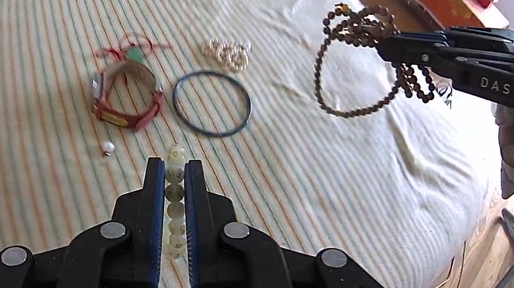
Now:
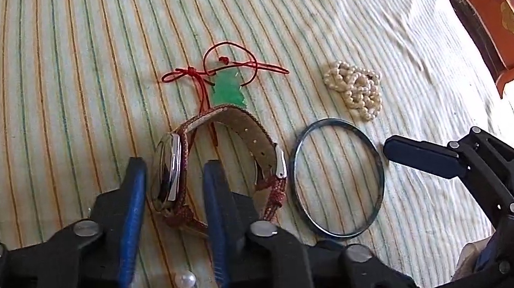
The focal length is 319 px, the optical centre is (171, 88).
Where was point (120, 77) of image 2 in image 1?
[74, 57]
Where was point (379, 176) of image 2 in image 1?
[248, 102]
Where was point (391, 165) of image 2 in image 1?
[260, 97]
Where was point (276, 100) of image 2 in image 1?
[165, 62]
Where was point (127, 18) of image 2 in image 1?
[78, 29]
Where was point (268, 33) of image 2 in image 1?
[163, 28]
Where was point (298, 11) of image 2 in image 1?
[186, 15]
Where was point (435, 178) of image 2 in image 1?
[312, 109]
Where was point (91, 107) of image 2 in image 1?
[59, 70]
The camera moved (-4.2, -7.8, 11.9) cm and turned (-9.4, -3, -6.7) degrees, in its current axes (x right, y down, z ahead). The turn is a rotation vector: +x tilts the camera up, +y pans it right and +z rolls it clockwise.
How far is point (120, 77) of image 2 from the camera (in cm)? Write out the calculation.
In image 1: (74, 57)
Lens distortion: small
Without the rotation = (74, 57) rotated by (9.4, 3, 6.7) degrees = (97, -7)
Disparity in y = -7 − 77 = -84 px
Pixels from centre = -7 − 88 = -95 px
Depth = (focal length × move down − pixels from centre × move ahead) / disparity = (319 × (-7.8) − (-95) × 11.9) / (-84) = (-2488.2 − (-1130.5)) / (-84) = -1357.7 / (-84) = 16.2 cm
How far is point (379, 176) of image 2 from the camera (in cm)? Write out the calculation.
In image 1: (248, 102)
Lens distortion: too large to triangulate
Depth ≈ 15.8 cm
